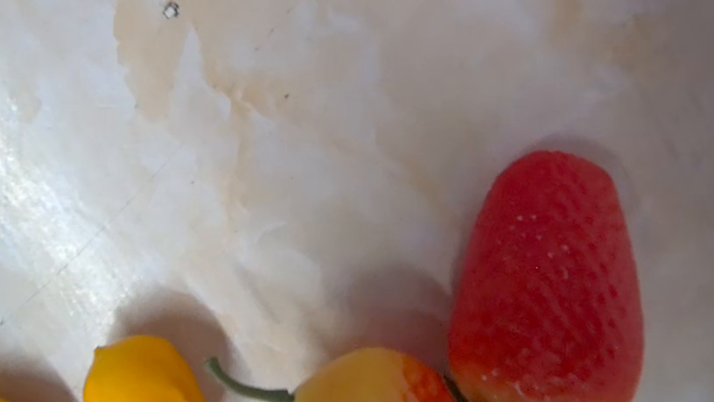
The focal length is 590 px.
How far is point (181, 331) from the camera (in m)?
0.146
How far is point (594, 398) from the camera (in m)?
0.120
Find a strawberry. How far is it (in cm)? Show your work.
Position in the image: (545, 325)
Edges: (455, 301), (640, 301)
Size in pixels = 640 - 455 = 185 px
True size ~ 3.8 cm
Depth = focal length * true size / size in pixels = 590 * 3.8 / 185 = 12.1 cm
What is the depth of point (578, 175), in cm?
12.6
